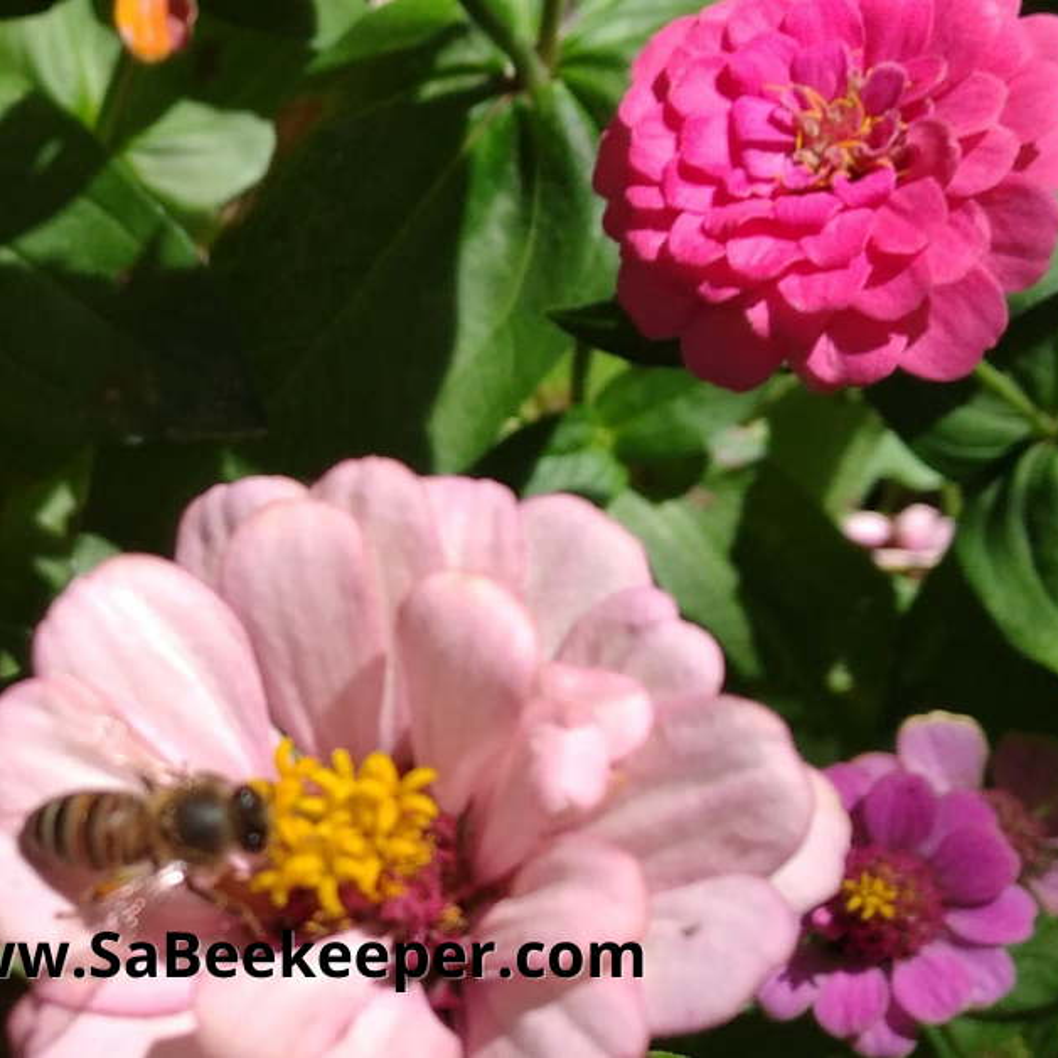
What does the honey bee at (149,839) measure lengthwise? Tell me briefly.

1.6 cm end to end.

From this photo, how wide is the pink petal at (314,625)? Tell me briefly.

Around 0.9 cm across.

